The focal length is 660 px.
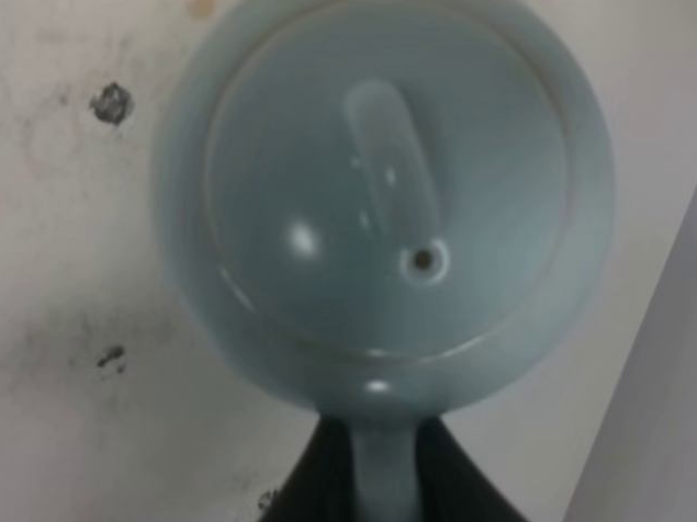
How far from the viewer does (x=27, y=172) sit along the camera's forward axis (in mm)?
170

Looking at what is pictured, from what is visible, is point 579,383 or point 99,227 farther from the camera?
point 579,383

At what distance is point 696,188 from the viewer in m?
0.382

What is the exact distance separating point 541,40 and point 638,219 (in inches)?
5.85

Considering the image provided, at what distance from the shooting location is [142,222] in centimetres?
19.4

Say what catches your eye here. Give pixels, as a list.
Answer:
- long knob [386,129]
- lid [327,217]
- teapot [381,195]

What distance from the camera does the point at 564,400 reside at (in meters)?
0.398

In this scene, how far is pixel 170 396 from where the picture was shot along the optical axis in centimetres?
22.6

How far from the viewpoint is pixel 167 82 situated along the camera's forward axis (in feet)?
0.597

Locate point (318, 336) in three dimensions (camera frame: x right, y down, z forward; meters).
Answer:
(-0.009, 0.023, 0.199)

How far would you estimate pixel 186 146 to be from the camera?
0.188 meters

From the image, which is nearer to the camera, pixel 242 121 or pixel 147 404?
pixel 242 121

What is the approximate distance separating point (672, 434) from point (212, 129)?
1.194ft

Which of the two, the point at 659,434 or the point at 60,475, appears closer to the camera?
the point at 60,475

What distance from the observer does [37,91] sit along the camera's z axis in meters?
0.164

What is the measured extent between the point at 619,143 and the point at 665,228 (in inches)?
3.35

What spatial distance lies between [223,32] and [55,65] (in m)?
0.045

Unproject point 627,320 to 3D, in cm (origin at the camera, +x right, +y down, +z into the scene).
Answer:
(16.7, 3.6, 40.0)
